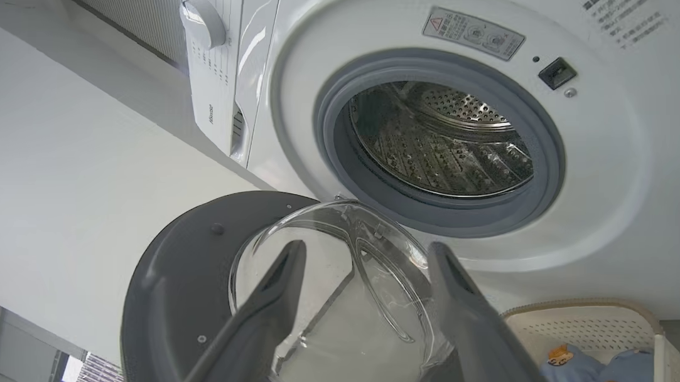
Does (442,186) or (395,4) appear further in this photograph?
(442,186)

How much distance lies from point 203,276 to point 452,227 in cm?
37.2

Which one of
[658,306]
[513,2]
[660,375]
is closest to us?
[513,2]

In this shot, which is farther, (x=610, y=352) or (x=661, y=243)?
(x=610, y=352)

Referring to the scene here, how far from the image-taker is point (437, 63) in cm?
28.5

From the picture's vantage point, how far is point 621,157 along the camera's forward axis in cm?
27.2

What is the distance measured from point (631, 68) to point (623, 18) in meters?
0.039

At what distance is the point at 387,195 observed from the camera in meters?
0.539

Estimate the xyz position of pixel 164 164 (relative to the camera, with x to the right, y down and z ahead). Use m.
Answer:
(-0.683, -0.105, 1.241)

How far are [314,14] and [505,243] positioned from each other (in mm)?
418

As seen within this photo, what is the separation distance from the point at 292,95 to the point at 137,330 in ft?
1.010

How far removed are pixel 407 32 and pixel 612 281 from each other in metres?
0.427

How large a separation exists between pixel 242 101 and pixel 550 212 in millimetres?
449

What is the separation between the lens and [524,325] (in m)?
0.546

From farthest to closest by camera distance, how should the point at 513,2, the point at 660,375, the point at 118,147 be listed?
1. the point at 118,147
2. the point at 660,375
3. the point at 513,2

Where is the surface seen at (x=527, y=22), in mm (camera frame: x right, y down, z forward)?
(140, -127, 226)

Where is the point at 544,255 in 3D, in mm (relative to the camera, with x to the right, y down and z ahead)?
(305, 96, 444)

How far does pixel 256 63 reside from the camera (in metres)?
0.392

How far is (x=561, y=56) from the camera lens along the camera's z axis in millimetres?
233

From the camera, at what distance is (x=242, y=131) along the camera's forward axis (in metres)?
0.529

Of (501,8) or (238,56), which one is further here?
(238,56)

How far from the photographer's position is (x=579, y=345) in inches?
19.62

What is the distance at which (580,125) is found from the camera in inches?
10.66
